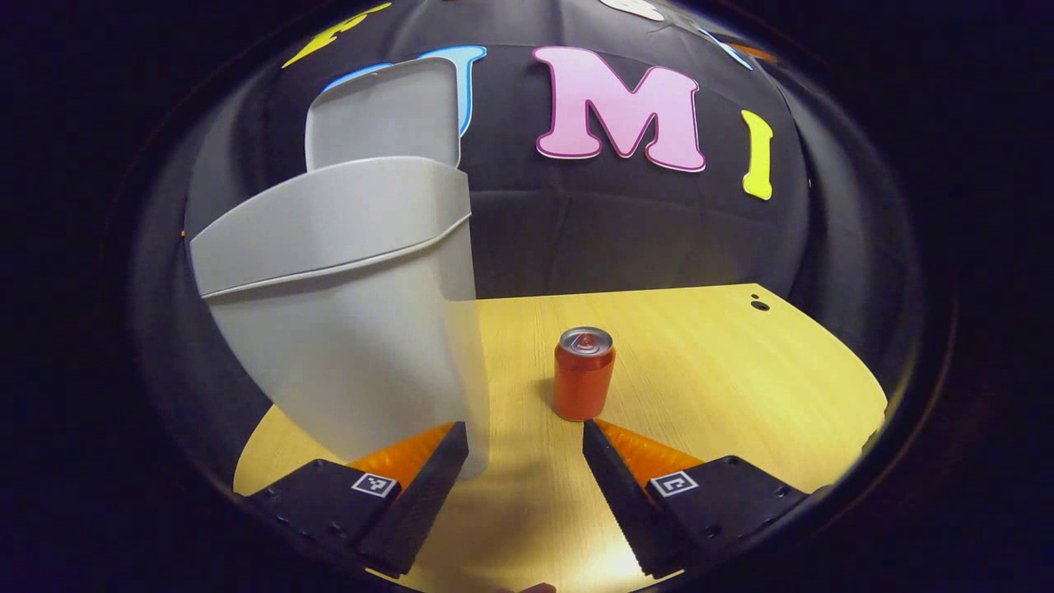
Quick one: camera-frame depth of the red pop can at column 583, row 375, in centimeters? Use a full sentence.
From the viewpoint of this photo, the red pop can at column 583, row 375 is 24.6 centimeters away.

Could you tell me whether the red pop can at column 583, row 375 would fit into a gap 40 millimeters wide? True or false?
False.

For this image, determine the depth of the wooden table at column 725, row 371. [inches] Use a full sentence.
The depth of the wooden table at column 725, row 371 is 12.9 inches.

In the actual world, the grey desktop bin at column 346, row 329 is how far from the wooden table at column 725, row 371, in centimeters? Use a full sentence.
Measured point to point, the grey desktop bin at column 346, row 329 and the wooden table at column 725, row 371 are 47.8 centimeters apart.

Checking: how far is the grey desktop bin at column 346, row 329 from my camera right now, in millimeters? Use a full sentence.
The grey desktop bin at column 346, row 329 is at a depth of 106 millimeters.

